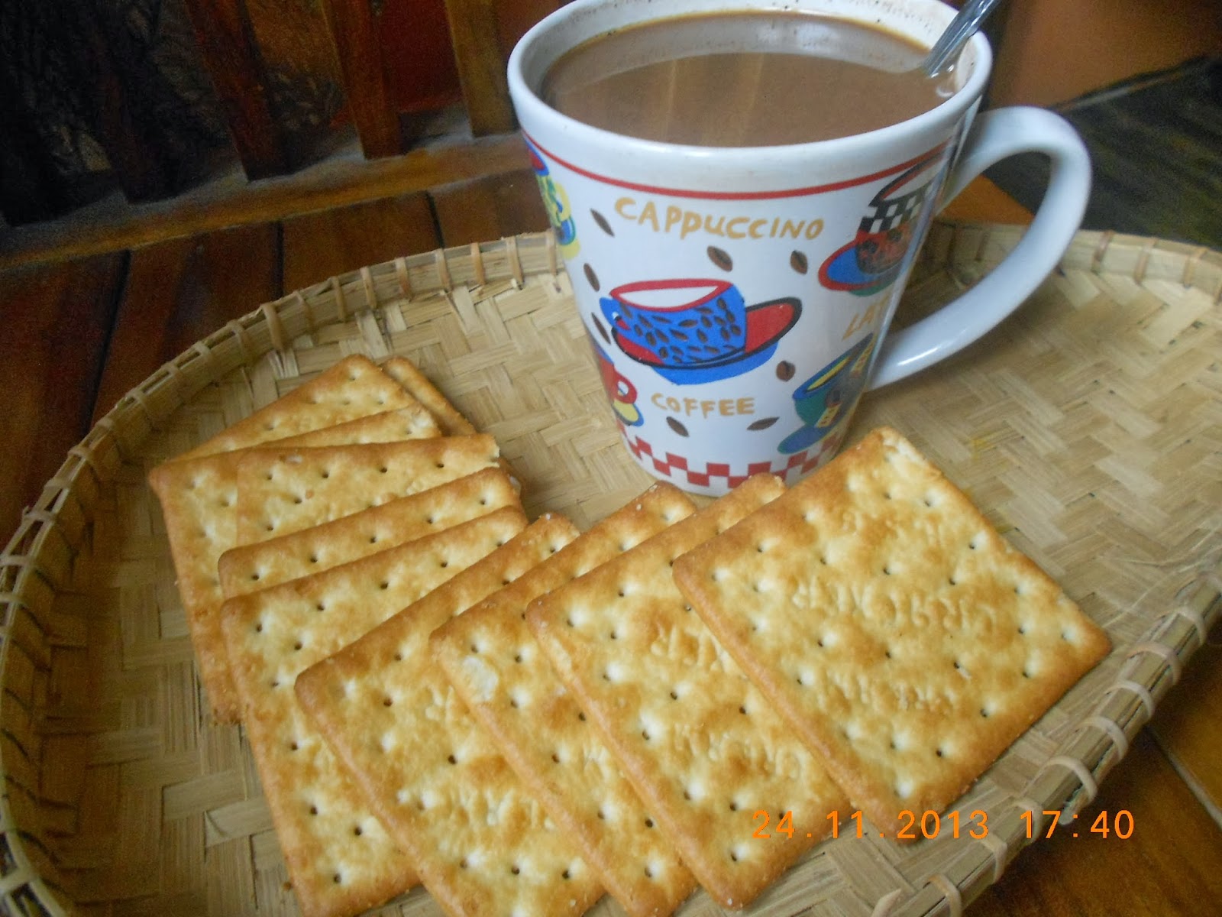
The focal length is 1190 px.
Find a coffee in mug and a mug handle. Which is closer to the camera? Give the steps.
Coffee in mug: at (742, 79), depth ≈ 20.8 cm
Mug handle: at (1024, 254), depth ≈ 23.7 cm
Depths: 20.8 < 23.7
Closer: coffee in mug
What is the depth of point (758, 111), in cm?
19.8
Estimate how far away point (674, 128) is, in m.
0.195
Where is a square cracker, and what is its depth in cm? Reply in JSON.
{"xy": [891, 626], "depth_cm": 20.9}
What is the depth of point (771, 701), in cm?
20.1
